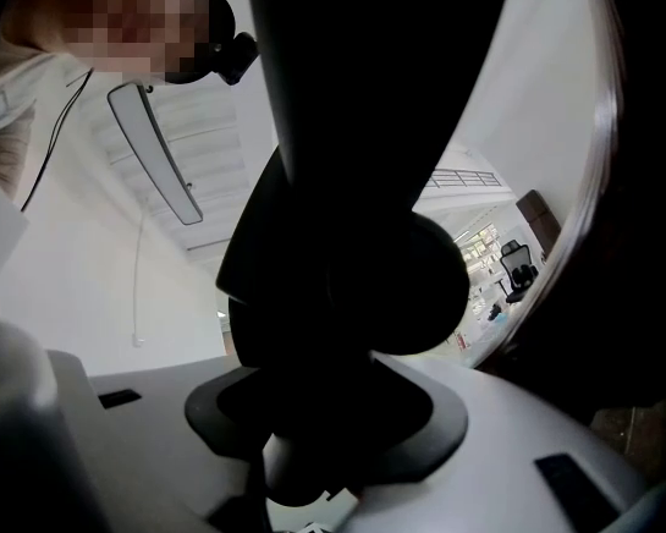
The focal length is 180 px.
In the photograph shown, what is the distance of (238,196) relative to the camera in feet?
5.814

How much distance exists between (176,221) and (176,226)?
96mm

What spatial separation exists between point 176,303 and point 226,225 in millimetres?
1114

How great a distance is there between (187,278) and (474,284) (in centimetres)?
463.0

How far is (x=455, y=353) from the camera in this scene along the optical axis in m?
2.566

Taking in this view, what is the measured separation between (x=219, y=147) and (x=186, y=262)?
1.680 meters

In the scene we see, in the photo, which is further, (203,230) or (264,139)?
(203,230)

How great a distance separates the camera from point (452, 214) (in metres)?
3.489

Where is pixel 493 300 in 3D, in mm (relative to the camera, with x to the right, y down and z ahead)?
(2972, 659, 2798)

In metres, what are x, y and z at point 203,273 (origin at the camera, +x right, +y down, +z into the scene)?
(-2.125, 0.132, 2.656)

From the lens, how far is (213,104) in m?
0.877

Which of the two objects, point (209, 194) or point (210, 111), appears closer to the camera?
point (210, 111)

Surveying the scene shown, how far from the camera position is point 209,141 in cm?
111.4

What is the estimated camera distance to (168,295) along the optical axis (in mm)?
1538

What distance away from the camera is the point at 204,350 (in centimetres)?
202.0

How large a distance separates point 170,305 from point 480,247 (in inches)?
203.24

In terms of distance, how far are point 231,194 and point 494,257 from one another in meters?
4.449

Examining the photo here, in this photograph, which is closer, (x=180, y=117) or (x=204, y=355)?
(x=180, y=117)

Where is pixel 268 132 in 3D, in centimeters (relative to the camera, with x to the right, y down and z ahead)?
(-44.1, -91.1, 103.9)

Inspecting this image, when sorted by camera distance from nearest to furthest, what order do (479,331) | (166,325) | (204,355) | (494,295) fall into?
1. (166,325)
2. (204,355)
3. (479,331)
4. (494,295)

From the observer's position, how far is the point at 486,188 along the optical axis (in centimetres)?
361.6

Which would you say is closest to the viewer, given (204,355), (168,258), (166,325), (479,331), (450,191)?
(166,325)

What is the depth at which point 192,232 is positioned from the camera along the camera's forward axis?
1957mm
